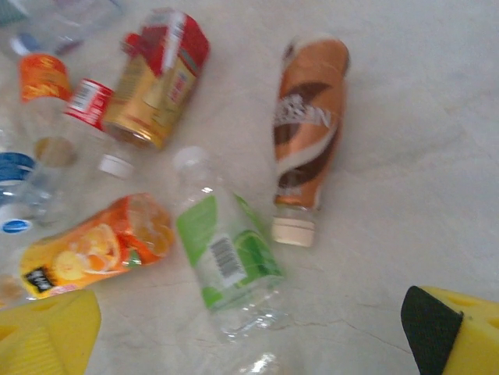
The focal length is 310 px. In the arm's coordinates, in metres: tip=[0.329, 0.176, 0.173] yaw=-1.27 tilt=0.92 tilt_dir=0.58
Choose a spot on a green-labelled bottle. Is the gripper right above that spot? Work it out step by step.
Green-labelled bottle: pixel (226, 254)
Spot straight below the gripper: (321, 314)
Offset right in the image ~ -0.052 m
Offset up in the image ~ 0.037 m
Image right, in the arm's axes = (cos(yaw), sin(yaw)) = (cos(-1.27), sin(-1.27)) = (0.296, -0.955)
Image up, in the arm's axes = (-sin(yaw), cos(yaw)) = (0.955, 0.296)
Move = offset right * image right + offset up * image up = -0.052 * (0.296, -0.955) + 0.037 * (0.955, 0.296) = (0.020, 0.061) m
Target = tip + move = (0.329, 0.176) + (0.020, 0.061) = (0.349, 0.237) m
Distance to move = sqrt(0.020**2 + 0.061**2) = 0.064 m
Lined up (within 0.02 m)? 0.064 >= 0.02, so no
